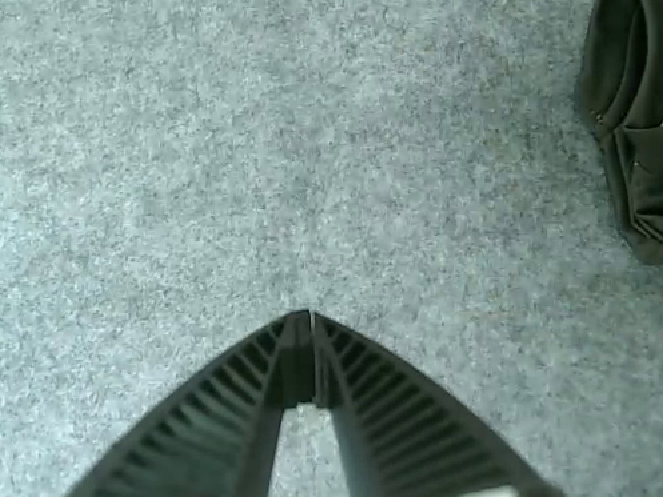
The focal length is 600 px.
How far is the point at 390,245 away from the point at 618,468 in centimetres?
12.7

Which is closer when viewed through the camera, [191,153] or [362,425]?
[362,425]

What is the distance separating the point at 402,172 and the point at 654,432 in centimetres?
14.5

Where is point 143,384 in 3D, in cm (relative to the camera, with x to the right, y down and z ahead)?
(-8.4, 6.1, 27.6)

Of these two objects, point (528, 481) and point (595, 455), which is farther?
point (595, 455)

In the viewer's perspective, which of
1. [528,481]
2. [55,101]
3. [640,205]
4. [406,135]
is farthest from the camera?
[55,101]

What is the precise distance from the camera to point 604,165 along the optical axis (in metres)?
0.239

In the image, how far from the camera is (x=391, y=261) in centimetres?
25.5

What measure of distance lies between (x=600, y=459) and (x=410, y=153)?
0.478 ft

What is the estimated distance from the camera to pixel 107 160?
27.6 cm

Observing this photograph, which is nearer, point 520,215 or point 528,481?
point 528,481

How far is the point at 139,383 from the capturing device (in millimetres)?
276

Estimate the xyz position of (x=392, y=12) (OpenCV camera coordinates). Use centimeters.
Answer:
(2.6, -10.0, 25.2)

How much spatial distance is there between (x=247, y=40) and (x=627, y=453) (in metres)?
0.233

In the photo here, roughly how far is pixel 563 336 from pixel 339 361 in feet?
0.529

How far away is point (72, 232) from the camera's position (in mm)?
279

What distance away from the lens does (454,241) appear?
25.0cm

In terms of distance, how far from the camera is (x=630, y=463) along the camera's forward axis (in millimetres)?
242

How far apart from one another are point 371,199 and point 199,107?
0.088m

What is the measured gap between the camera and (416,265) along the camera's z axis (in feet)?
0.831

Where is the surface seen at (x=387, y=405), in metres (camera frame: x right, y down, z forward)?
(0.009, 0.026, 0.100)

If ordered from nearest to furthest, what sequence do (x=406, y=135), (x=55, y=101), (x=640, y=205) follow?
(x=640, y=205) < (x=406, y=135) < (x=55, y=101)

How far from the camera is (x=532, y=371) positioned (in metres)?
0.247
